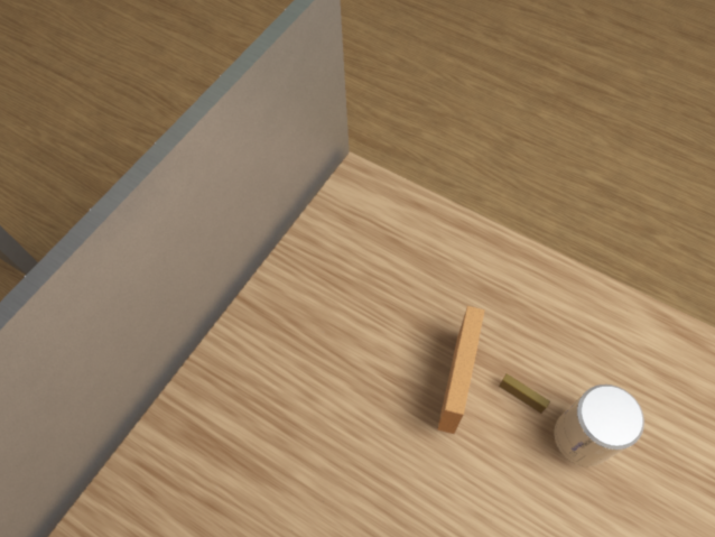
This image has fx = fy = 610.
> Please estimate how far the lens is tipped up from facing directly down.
roughly 28°
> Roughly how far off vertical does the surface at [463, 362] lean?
roughly 90°
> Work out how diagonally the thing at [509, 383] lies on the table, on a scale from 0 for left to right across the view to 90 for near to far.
roughly 36°
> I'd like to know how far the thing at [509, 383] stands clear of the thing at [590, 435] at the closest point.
roughly 2 cm
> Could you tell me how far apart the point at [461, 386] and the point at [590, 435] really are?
roughly 15 cm
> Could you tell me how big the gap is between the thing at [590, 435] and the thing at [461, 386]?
roughly 12 cm
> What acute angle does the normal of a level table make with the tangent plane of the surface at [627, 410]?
roughly 90°
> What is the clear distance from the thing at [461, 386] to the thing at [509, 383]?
roughly 4 cm
